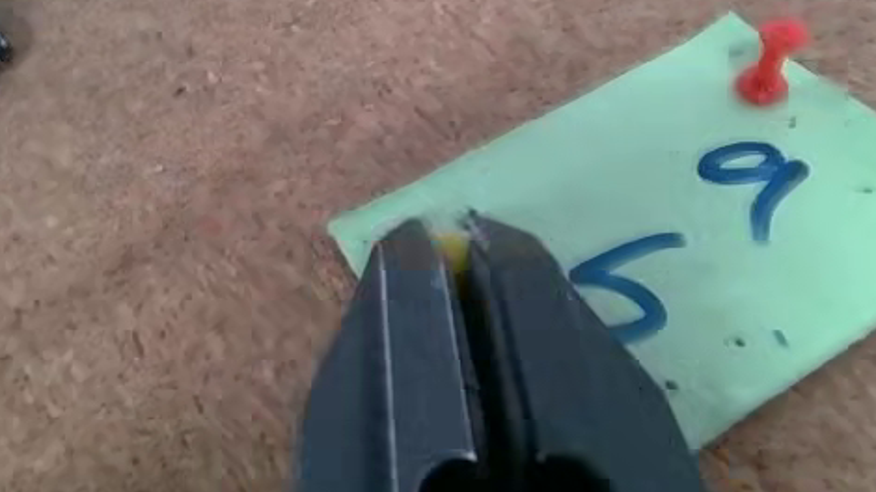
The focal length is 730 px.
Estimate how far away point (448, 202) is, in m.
0.112
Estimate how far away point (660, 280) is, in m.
0.101
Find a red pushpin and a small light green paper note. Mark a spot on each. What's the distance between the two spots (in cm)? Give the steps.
Red pushpin: pixel (763, 84), depth ≈ 11.4 cm
Small light green paper note: pixel (601, 174), depth ≈ 11.2 cm
Gap across the image ≈ 3.0 cm
Depth gap = 11.4 - 11.2 = 0.2 cm
Distance = √(gap across the image² + depth gap²) = √(3.0² + 0.2²) = 3.0 cm
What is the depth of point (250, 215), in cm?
11.5
